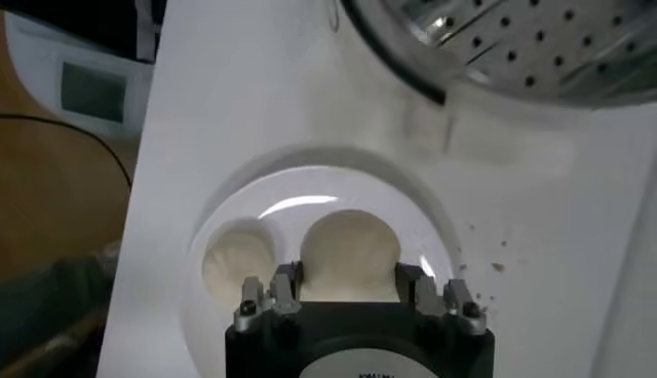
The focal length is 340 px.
1. At what distance from the camera does the held baozi near x=348, y=257 appear in meters? Just the number.
0.229
2. Which is at a greater distance from the camera, pixel x=431, y=25 or pixel x=238, y=176?
pixel x=238, y=176
3. distance camera pixel x=603, y=168
(in meters) Just the number.
0.398
4. What distance is pixel x=344, y=203 from the camera at in meters? Just the number.
0.382
5. What's nearer the camera in this picture, pixel x=70, y=183 or pixel x=77, y=278?
pixel x=77, y=278
6. Estimate the real-world distance between the held baozi near x=348, y=257 and pixel x=311, y=330. (in meters) Just the number.
0.089
7. Please tell me the depth of pixel x=311, y=330 as seen from the camera. (in meters) Just the number.
0.143
